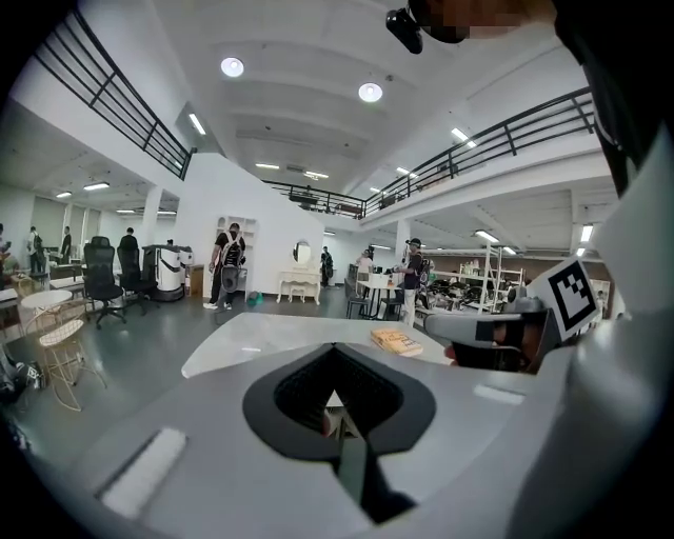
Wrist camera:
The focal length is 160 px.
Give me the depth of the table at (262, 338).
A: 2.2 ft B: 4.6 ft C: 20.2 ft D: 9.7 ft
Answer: A
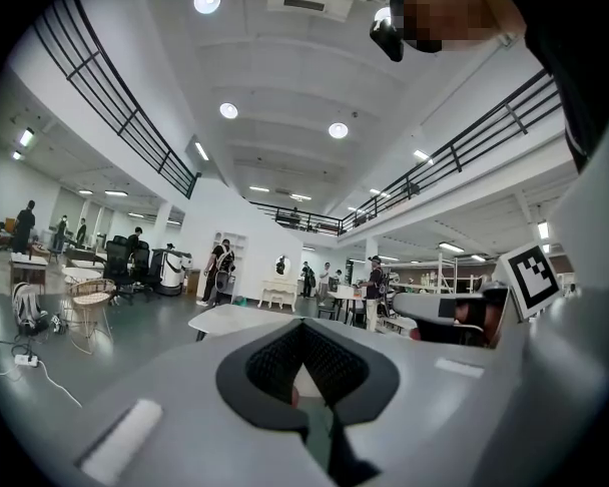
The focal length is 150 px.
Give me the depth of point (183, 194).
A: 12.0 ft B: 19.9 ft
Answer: A
